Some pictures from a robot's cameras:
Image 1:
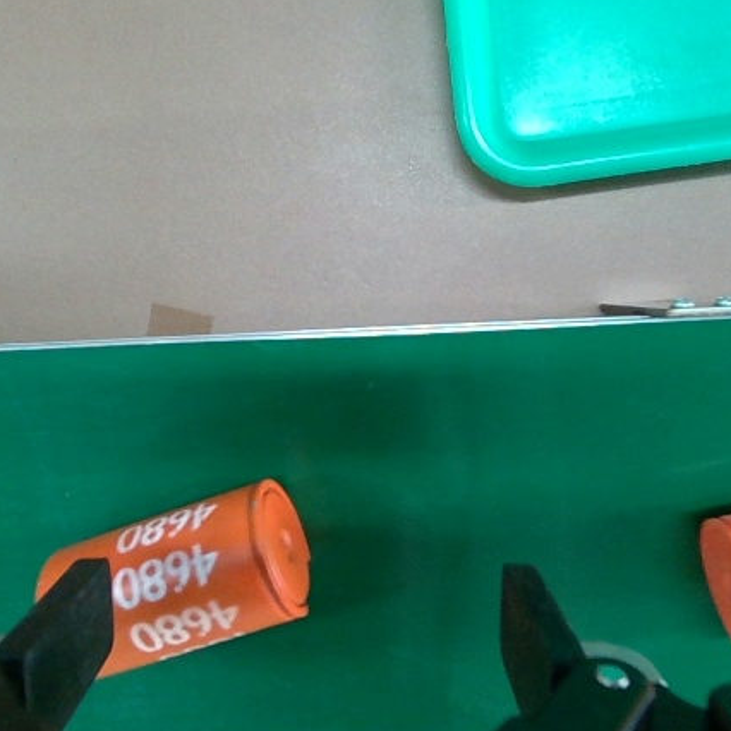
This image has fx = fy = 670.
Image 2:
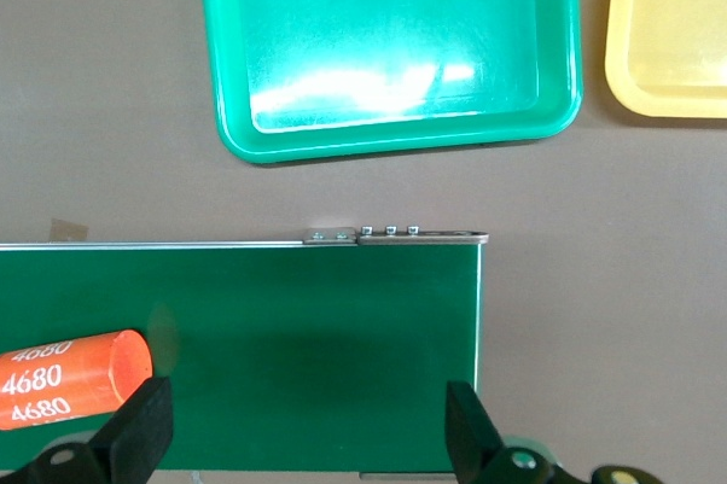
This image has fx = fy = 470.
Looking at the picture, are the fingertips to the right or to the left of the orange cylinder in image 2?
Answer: Right.
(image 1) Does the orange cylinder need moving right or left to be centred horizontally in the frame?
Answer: Right.
